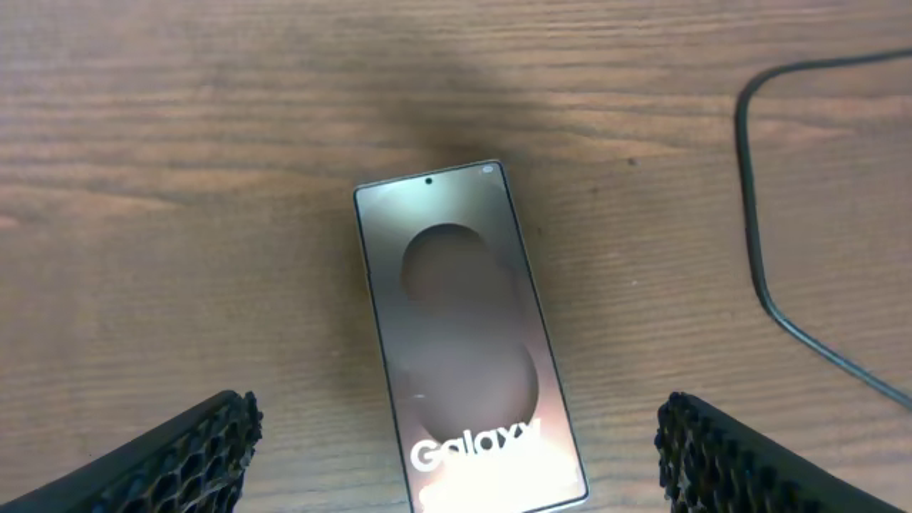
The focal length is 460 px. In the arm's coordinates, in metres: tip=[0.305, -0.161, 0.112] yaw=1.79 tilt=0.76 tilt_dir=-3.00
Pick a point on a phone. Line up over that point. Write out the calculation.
Phone: pixel (489, 451)
Going straight down, the gripper lands at: (437, 410)
Gap right in the picture ≈ 0.023 m
Gap up in the picture ≈ -0.016 m
Picture right, in the arm's axes = (cos(yaw), sin(yaw)) = (cos(1.79), sin(1.79)) = (-0.217, 0.976)
Picture up, in the arm's axes = (-sin(yaw), cos(yaw)) = (-0.976, -0.217)
Move = gap right * picture right + gap up * picture up = 0.023 * (-0.217, 0.976) + (-0.016) * (-0.976, -0.217) = (0.011, 0.026) m
New position = tip + move = (0.305, -0.161) + (0.011, 0.026) = (0.316, -0.135) m
Distance to move = sqrt(0.011^2 + 0.026^2) = 0.028 m
Lined up before moving (within 0.02 m)? 0.028 >= 0.02, so no
